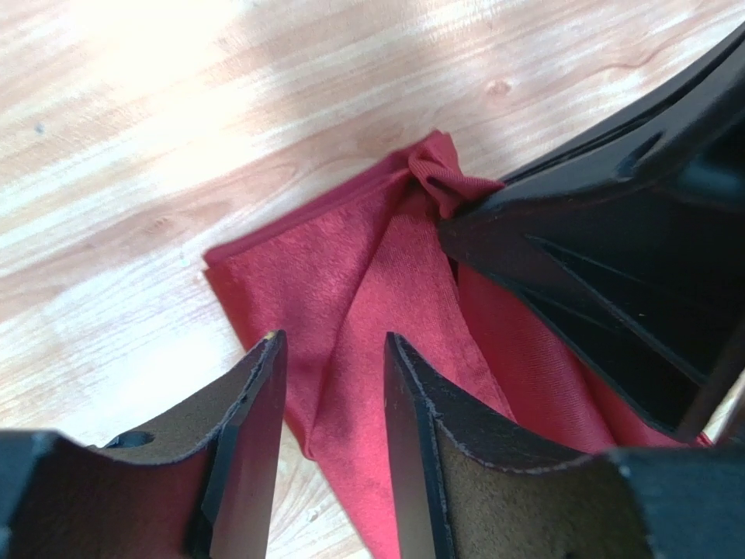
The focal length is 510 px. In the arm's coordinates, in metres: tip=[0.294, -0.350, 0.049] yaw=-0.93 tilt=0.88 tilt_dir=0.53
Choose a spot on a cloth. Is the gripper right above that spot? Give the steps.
Cloth: pixel (342, 276)
Going straight down, the gripper lands at: (323, 337)
Offset right in the picture ≈ 0.006 m
Offset up in the picture ≈ 0.022 m
Picture right, in the arm's axes = (cos(yaw), sin(yaw)) = (cos(-0.93), sin(-0.93)) = (0.598, -0.802)
Picture up, in the arm's axes = (-sin(yaw), cos(yaw)) = (0.802, 0.598)
Move = offset right · picture right + offset up · picture up = 0.006 · (0.598, -0.802) + 0.022 · (0.802, 0.598) = (0.021, 0.008) m
Target = tip + move = (0.294, -0.350) + (0.021, 0.008) = (0.315, -0.342) m
Distance to move = √(0.021² + 0.008²) = 0.022 m
Lined up (within 0.02 m)? 0.022 ≥ 0.02, so no
